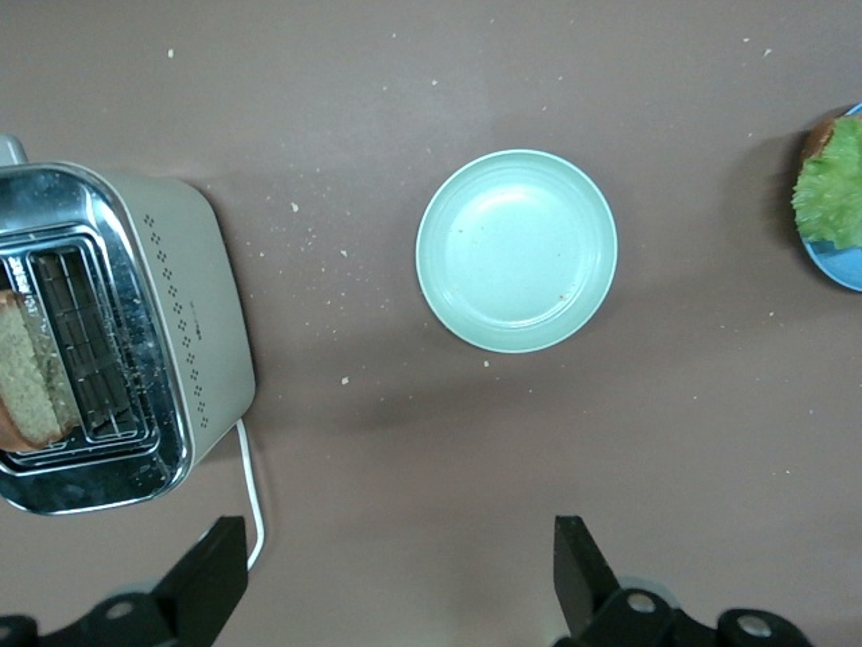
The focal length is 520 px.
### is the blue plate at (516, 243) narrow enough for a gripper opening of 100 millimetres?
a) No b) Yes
a

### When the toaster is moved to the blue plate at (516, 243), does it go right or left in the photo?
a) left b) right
b

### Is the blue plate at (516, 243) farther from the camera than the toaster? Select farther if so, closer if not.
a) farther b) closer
a

